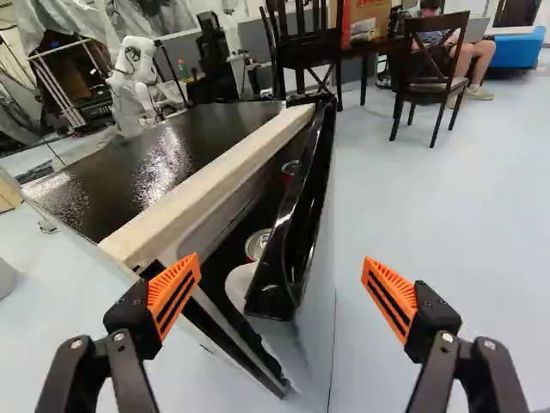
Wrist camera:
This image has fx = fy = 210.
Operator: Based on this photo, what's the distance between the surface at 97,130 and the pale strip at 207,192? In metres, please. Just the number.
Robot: 6.12
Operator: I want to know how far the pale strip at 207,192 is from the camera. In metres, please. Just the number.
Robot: 0.24
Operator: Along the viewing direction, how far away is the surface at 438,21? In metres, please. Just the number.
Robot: 1.28
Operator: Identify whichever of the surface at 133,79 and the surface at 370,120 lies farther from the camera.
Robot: surface at 370,120
